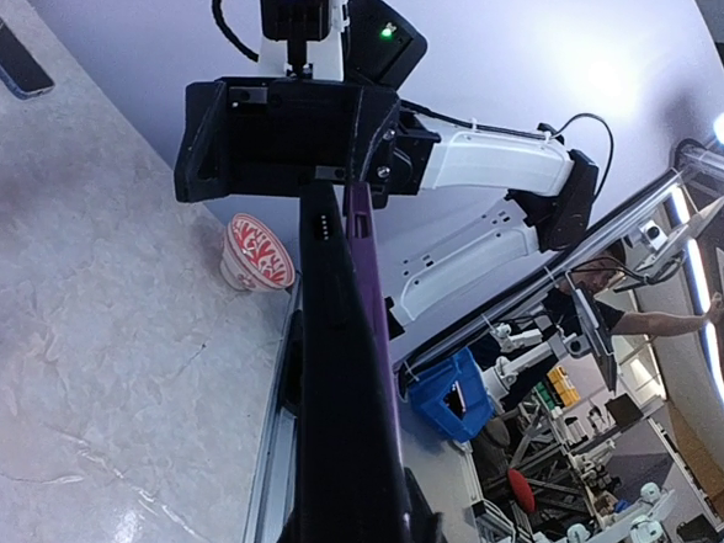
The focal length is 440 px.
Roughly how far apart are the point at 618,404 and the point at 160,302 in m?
3.936

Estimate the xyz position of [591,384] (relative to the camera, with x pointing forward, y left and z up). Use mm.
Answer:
(3589, -2144, -1055)

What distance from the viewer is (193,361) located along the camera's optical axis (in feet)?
1.299

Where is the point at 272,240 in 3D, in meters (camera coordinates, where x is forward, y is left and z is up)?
(0.593, 0.123, 0.042)

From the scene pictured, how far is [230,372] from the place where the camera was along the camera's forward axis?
43.4 centimetres

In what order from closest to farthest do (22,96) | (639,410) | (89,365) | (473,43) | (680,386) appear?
(89,365) < (22,96) < (473,43) < (639,410) < (680,386)

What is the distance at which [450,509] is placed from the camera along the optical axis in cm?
65.6

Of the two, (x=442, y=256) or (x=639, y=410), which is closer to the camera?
(x=442, y=256)

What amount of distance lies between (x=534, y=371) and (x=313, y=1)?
1.430 m

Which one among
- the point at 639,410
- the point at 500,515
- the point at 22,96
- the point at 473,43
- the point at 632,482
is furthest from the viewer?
the point at 639,410

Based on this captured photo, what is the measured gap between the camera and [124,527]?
224 millimetres

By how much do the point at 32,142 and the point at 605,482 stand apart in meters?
3.976

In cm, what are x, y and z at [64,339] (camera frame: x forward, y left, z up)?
(27.5, 22.6, -5.2)

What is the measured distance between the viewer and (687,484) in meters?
2.438

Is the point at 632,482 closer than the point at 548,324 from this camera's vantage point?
No

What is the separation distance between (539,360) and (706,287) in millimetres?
3552

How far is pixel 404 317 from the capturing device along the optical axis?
513mm

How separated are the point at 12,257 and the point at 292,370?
0.345 m

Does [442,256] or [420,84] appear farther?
[420,84]

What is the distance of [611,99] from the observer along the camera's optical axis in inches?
24.50

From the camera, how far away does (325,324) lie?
7.0cm

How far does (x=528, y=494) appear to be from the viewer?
96.74 inches

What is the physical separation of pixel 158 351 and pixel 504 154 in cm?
36.3
